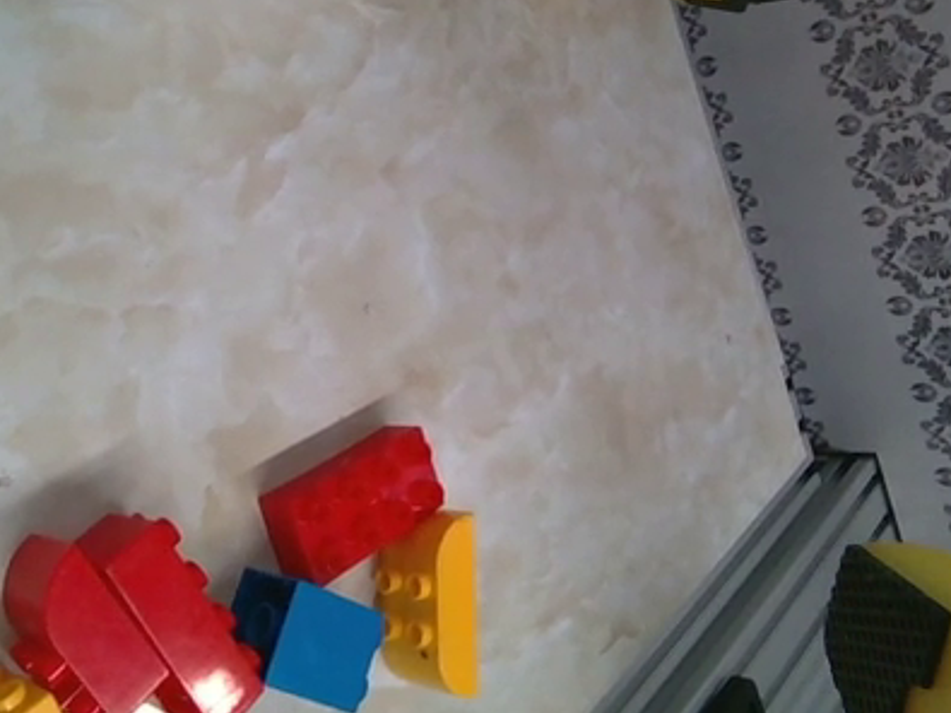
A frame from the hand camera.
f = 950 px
Where, left or right, would the blue brick at column 309, row 641 be in a top-bottom flipped copy of the picture?
=> left
In a horizontally flipped, selfie-style version of this photo, is the blue brick at column 309, row 641 on the left or right?
=> right
